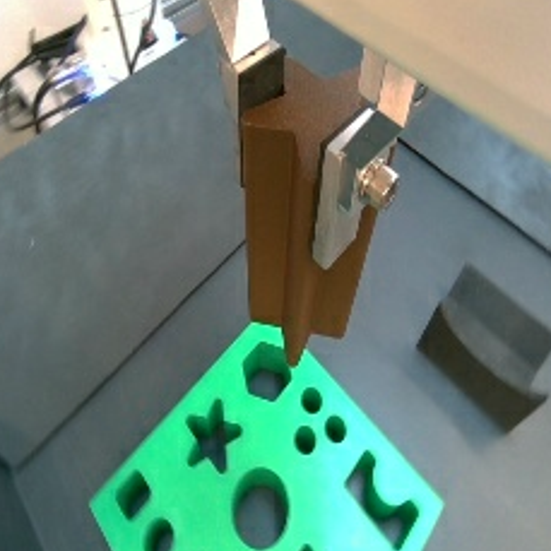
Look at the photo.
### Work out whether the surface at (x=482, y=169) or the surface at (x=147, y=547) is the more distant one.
surface at (x=482, y=169)

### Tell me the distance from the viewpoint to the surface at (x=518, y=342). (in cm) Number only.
44.7

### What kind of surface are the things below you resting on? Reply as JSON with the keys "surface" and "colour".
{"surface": "flat, smooth panel", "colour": "grey"}

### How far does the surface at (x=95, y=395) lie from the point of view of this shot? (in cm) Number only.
43.2

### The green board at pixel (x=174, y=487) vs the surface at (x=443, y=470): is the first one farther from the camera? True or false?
false

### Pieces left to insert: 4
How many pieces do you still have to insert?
4 pieces

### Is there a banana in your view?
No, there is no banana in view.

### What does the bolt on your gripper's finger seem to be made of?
The bolt seems to be made of metal.

